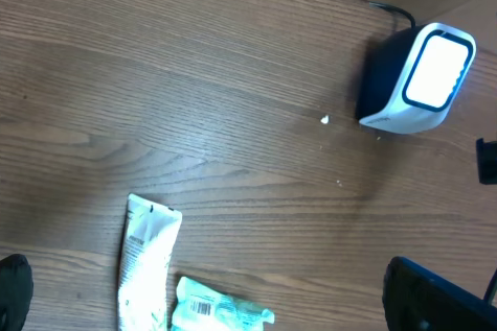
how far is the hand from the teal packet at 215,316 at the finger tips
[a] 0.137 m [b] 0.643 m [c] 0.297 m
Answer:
c
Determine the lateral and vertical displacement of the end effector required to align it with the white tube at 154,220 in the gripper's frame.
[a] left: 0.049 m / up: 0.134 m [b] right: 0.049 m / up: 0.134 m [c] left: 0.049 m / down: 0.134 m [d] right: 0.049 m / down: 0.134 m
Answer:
c
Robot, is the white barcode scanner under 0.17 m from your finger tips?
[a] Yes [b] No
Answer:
b
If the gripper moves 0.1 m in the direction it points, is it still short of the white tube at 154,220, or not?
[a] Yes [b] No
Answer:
a
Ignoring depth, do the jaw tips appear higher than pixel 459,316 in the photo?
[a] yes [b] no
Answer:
a
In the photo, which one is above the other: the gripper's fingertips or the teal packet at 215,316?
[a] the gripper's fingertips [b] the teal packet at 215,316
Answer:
a
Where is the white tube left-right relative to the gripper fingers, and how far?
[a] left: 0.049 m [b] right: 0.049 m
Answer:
a
